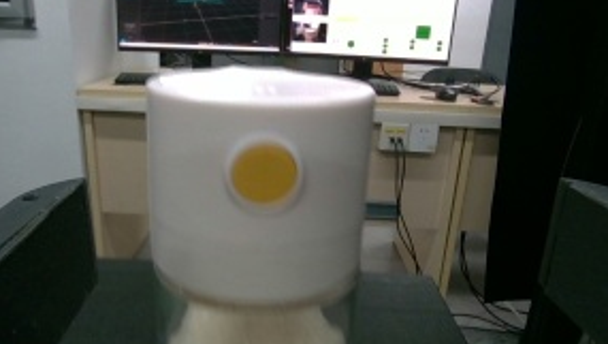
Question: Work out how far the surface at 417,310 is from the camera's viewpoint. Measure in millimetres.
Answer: Estimated at 293 mm.

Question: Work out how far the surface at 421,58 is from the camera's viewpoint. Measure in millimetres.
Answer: Estimated at 1631 mm.

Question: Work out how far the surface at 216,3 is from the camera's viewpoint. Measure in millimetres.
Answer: Estimated at 1569 mm.

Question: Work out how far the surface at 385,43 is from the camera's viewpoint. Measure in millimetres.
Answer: Estimated at 1617 mm.

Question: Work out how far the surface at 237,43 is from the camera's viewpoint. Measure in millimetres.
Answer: Estimated at 1617 mm.

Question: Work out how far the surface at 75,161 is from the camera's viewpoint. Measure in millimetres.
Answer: Estimated at 1389 mm.

